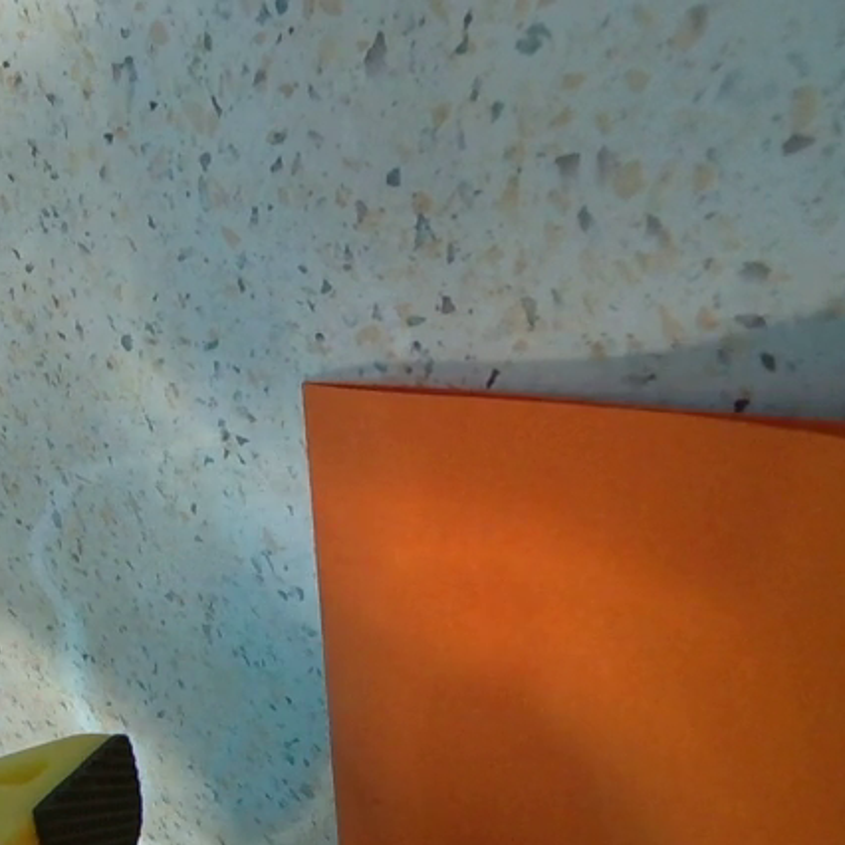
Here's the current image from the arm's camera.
- Does pointing the jaws straight at the orange sheet seen at 673,673 require an upward or a downward shift in the gripper camera image?
- Up
- Operator check: the orange sheet seen at 673,673 left or right of TCP?
- Right
